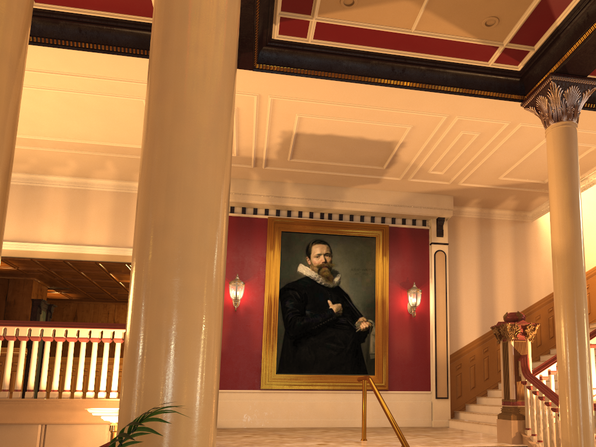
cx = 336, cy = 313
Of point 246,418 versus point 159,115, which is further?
point 246,418

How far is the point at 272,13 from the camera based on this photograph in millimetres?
5409

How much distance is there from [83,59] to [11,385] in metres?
7.89

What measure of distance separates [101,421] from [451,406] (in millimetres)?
7046

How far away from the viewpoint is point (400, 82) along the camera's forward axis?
6.21m

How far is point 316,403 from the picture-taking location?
9.87 metres

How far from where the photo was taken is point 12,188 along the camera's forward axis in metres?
9.71

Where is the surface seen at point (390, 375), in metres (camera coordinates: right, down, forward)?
(1.09, 1.24, 10.25)

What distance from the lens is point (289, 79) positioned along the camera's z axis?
676 cm

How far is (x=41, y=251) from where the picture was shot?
9.66 metres

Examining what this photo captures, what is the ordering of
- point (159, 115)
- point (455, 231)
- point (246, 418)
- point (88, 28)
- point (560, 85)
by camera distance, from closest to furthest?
point (159, 115) → point (88, 28) → point (560, 85) → point (246, 418) → point (455, 231)

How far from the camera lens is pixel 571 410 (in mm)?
5546

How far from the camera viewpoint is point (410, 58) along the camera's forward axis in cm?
612

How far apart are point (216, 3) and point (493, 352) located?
9.98 metres

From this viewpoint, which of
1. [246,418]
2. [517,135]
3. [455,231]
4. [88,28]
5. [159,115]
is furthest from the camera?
[455,231]

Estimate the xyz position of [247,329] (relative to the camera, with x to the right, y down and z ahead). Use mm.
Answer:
(-1755, 313, 9871)

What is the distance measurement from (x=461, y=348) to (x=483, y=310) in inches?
39.4

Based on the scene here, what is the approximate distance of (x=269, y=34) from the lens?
5702 mm

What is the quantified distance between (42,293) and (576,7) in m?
12.1

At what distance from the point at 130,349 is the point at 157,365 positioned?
13 centimetres

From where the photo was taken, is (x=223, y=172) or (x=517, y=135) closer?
(x=223, y=172)

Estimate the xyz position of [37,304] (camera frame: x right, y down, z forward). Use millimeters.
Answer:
(-6916, -220, 11647)

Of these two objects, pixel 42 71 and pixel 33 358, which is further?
pixel 42 71
